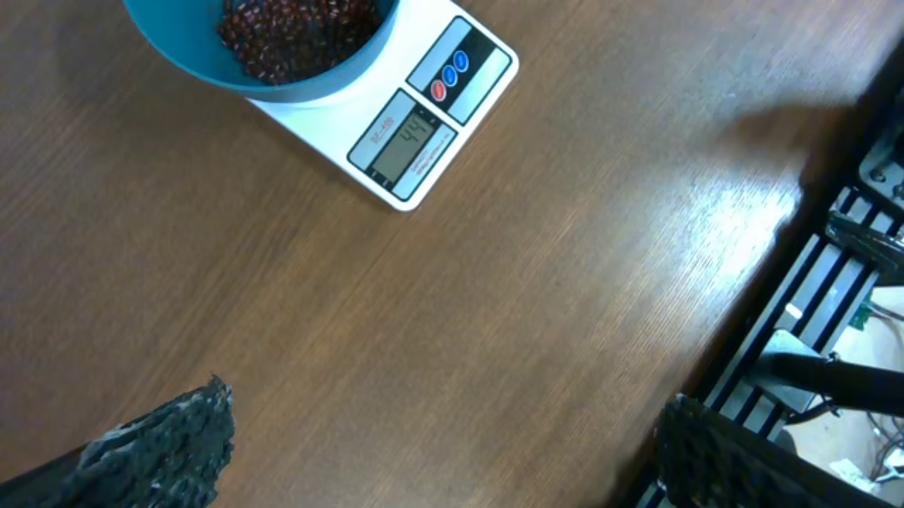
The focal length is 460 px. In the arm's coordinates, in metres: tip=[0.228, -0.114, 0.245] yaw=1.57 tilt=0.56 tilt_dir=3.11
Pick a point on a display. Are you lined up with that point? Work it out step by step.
Display: pixel (415, 131)
Where the gripper would land: (445, 332)
Gap right in the picture ≈ -0.024 m
Gap up in the picture ≈ 0.150 m
Picture right, in the arm's axes = (cos(yaw), sin(yaw)) = (cos(1.57), sin(1.57)) = (0.001, 1.000)
Picture up, in the arm's axes = (-sin(yaw), cos(yaw)) = (-1.000, 0.001)
Move = gap right × picture right + gap up × picture up = -0.024 × (0.001, 1.000) + 0.150 × (-1.000, 0.001) = (-0.150, -0.024) m
New position = tip + move = (0.228, -0.114) + (-0.150, -0.024) = (0.078, -0.138) m
Length of the move = √((-0.150)² + (-0.024)²) = 0.152 m
Lined up (within 0.02 m)? 0.152 ≥ 0.02, so no
